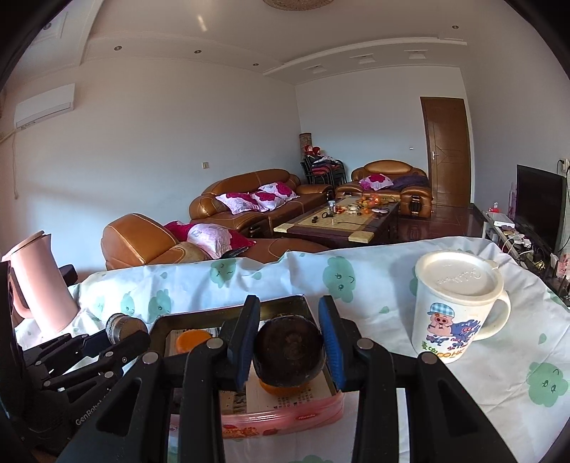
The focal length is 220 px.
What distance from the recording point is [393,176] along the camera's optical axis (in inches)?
129.72

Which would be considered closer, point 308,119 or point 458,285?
point 458,285

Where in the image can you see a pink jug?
(39, 281)

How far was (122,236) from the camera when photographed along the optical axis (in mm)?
1052

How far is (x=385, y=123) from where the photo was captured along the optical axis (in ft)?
11.061

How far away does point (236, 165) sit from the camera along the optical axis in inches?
122.50

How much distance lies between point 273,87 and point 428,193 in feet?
11.174

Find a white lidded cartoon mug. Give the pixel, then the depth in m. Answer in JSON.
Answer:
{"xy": [456, 306], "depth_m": 0.134}

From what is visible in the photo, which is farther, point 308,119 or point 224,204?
point 308,119

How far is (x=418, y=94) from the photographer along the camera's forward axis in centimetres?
277.6

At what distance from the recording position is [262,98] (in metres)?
3.316

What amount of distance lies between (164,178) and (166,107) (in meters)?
0.961

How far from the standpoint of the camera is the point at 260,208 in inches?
99.98

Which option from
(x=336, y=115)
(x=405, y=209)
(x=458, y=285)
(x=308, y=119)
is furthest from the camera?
(x=308, y=119)

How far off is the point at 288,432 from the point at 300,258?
230 millimetres

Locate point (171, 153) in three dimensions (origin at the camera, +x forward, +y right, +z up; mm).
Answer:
(2247, -1431, 1129)

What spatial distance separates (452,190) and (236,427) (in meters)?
4.522

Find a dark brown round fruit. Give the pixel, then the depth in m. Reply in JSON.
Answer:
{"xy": [289, 351], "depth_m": 0.095}

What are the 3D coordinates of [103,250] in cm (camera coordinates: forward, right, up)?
(147.6, -168.9, -5.0)

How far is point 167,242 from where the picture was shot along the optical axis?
114.4 cm
